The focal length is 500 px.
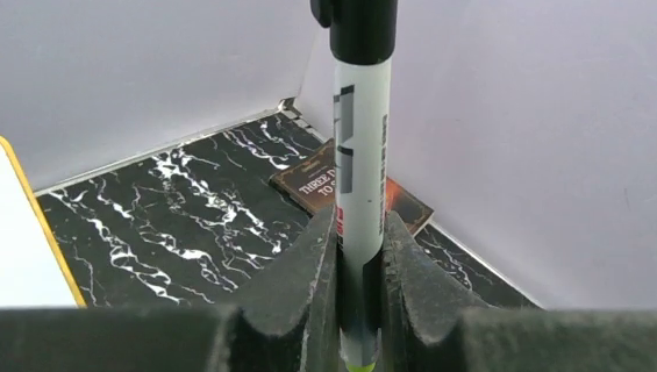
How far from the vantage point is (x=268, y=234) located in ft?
2.183

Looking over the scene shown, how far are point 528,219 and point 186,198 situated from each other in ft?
1.549

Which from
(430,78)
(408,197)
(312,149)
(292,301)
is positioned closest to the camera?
(292,301)

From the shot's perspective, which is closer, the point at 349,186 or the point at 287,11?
the point at 349,186

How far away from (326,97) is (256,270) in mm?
375

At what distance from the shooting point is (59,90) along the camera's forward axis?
57.6 centimetres

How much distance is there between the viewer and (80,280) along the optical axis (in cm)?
54.8

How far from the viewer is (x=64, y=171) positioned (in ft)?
2.115

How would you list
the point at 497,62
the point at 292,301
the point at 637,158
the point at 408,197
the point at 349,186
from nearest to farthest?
the point at 292,301 → the point at 349,186 → the point at 637,158 → the point at 497,62 → the point at 408,197

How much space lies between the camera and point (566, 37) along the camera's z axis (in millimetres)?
585

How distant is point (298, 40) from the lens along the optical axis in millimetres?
822

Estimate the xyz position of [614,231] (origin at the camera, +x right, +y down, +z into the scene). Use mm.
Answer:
(373, 60, 629)

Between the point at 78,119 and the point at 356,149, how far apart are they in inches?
23.90

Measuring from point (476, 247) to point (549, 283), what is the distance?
0.116 m

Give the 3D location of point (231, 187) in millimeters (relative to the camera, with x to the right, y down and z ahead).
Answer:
(-132, 2, 712)

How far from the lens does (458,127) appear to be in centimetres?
72.2

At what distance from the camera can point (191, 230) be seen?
637 mm

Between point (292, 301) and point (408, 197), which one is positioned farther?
point (408, 197)

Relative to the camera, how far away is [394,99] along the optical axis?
2.552 ft

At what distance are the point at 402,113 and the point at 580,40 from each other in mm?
282

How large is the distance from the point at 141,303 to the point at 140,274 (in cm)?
3.8

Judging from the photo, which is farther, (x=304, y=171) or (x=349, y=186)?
(x=304, y=171)

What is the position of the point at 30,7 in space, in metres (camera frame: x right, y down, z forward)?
(-0.287, -0.173, 0.498)
